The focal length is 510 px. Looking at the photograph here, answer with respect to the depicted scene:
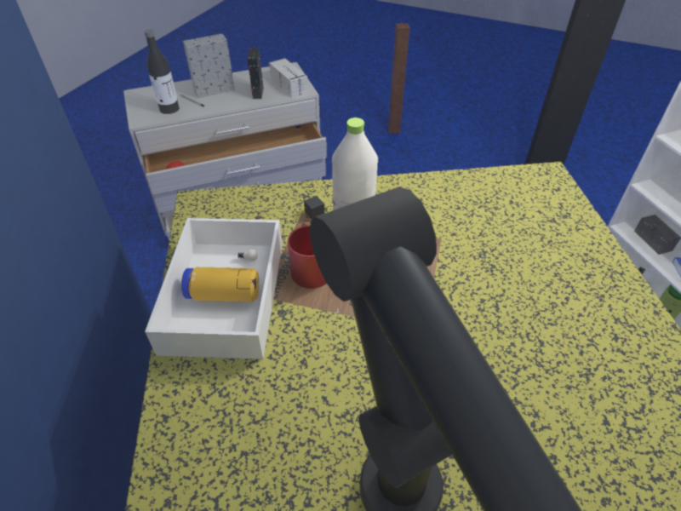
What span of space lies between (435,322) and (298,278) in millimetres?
604

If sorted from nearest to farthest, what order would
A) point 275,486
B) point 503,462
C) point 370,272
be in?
1. point 503,462
2. point 370,272
3. point 275,486

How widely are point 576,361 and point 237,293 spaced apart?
649 mm

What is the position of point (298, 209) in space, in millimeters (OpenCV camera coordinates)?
(-102, -113, 1241)

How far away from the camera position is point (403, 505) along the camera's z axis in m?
0.73

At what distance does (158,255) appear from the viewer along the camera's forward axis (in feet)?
7.19

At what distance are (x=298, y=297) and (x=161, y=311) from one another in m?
0.27

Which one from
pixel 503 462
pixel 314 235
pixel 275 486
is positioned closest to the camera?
pixel 503 462

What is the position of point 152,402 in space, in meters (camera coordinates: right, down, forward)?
(-0.325, 0.254, 0.884)

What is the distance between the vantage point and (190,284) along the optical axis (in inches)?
39.07

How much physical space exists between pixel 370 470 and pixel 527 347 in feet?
1.28

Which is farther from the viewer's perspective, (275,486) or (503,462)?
(275,486)

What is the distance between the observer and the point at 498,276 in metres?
1.09

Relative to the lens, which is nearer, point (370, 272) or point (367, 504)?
point (370, 272)

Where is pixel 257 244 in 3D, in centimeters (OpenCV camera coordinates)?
(-18.6, -2.6, 114.5)

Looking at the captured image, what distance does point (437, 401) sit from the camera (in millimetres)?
458

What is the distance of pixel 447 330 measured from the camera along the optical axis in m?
0.47

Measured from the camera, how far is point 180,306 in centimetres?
102.8

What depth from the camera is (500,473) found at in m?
0.42

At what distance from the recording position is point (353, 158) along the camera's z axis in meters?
0.95

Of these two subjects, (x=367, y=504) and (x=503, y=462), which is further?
(x=367, y=504)

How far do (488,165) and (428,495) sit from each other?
2.16 metres

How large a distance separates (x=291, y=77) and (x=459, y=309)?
53.03 inches
